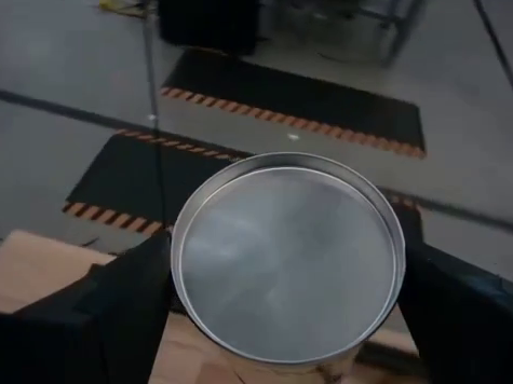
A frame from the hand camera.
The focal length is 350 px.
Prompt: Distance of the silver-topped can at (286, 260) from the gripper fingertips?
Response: About 0.009 m

